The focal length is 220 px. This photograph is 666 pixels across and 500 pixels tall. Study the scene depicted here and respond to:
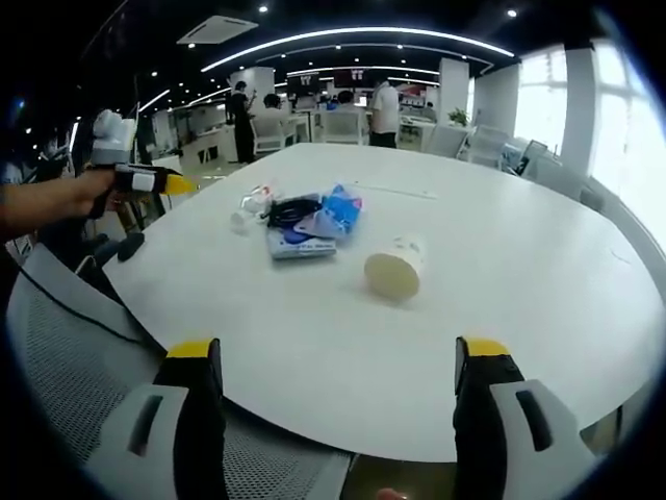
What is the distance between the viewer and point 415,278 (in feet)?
0.826

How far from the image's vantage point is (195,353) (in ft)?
0.258

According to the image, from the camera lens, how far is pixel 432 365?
20.1 centimetres

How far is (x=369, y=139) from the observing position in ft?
8.470

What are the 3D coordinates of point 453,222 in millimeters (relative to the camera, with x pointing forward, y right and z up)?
(445, 262, 53)

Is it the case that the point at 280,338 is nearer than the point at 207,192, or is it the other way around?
the point at 280,338

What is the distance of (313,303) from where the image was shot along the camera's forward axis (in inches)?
11.04

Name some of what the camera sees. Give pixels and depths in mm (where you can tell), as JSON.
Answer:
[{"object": "pale paper cup", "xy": [395, 269], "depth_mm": 262}, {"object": "mesh chair", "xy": [73, 385]}]

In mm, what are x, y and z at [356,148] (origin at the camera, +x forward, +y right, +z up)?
(1032, 100, 492)

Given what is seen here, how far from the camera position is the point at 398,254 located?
258 millimetres

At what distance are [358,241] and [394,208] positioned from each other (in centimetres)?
16.0

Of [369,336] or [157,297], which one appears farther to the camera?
[157,297]

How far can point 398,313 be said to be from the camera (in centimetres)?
26.4

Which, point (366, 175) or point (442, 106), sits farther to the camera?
point (442, 106)

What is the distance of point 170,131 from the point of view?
4089mm

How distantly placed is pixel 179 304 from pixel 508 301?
50.8cm

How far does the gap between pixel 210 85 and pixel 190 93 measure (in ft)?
2.046

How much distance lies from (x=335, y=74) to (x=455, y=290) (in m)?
3.551
